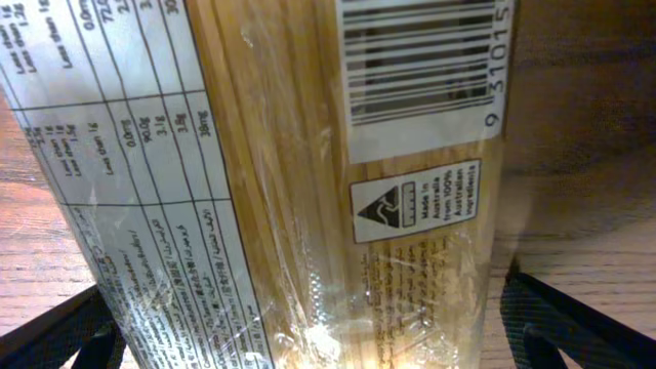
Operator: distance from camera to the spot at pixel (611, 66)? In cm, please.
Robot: The spot at pixel (611, 66) lies at roughly 7.1 cm from the camera.
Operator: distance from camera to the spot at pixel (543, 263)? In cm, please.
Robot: The spot at pixel (543, 263) lies at roughly 9.3 cm from the camera.
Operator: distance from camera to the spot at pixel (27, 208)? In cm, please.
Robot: The spot at pixel (27, 208) lies at roughly 8.8 cm from the camera.
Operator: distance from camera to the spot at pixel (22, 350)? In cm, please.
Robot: The spot at pixel (22, 350) lies at roughly 6.0 cm from the camera.
